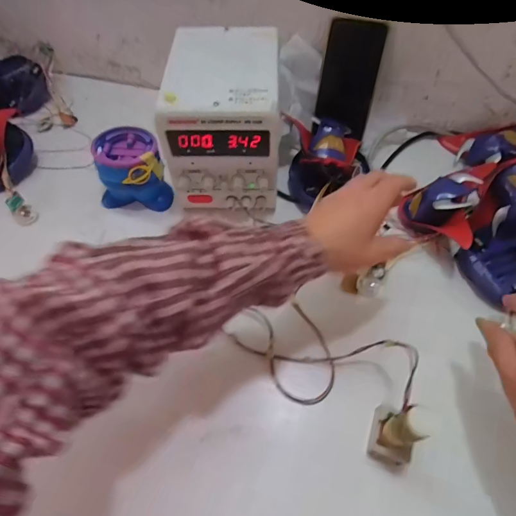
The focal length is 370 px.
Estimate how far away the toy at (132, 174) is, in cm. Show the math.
Edge pixels: (124, 126), (124, 206)
Real size ≈ 10.6 cm
Size in pixels = 206 - 126 = 80 px
Distance = focal length * real size / size in pixels = 370 * 10.6 / 80 = 49.0 cm
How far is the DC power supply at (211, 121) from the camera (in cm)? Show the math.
Edge pixels: (218, 26), (218, 209)
Real size ≈ 23.1 cm
Size in pixels = 209 - 26 = 183 px
Distance = focal length * real size / size in pixels = 370 * 23.1 / 183 = 46.7 cm
